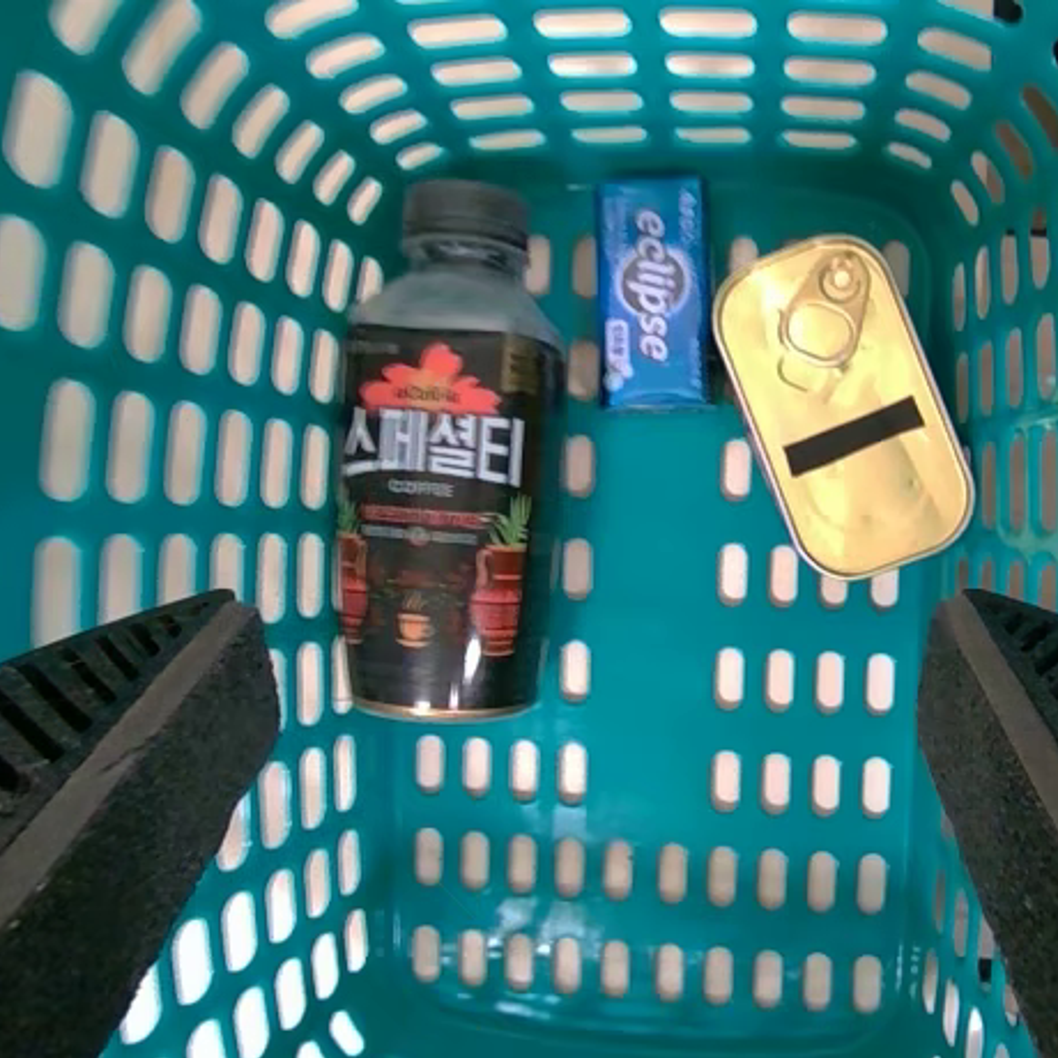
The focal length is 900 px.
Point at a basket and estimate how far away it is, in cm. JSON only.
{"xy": [668, 886], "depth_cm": 32.5}
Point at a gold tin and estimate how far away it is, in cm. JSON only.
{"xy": [868, 470], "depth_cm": 27.1}
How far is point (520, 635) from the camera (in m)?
0.274
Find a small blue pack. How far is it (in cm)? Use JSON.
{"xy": [652, 219], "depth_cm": 29.6}
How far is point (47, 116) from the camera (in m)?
0.180
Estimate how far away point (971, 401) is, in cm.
27.9
